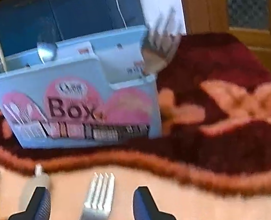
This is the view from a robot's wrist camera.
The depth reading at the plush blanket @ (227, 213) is 173 millimetres.
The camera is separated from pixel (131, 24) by 1479 millimetres.
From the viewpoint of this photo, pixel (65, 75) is 220 millimetres away.
